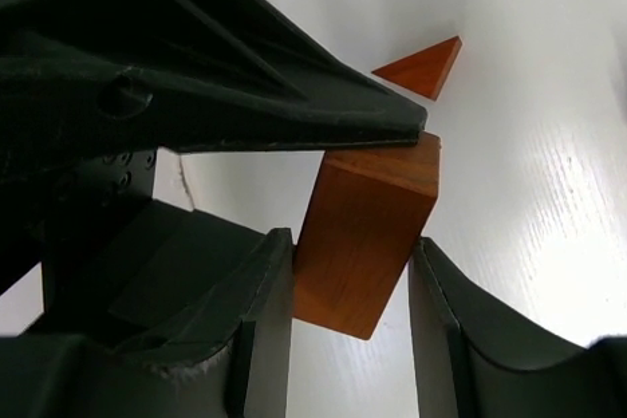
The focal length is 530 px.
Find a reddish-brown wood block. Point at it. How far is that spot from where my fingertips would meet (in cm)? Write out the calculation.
Where the fingertips would meet: at (350, 246), depth ~ 14.9 cm
Reddish-brown wood block: at (373, 200), depth ~ 13.0 cm
Ahead = object depth - fingertip depth = 13.0 - 14.9 = -1.9 cm
Right of the fingertips ~ 0.6 cm
Down from the fingertips ~ -1.4 cm
Total distance = sqrt(ahead**2 + right**2 + down**2) = sqrt((-1.9)**2 + 0.6**2 + (-1.4)**2) = 2.4 cm
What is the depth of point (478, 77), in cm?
34.3
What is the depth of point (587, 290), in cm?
33.3
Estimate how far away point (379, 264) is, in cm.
14.1
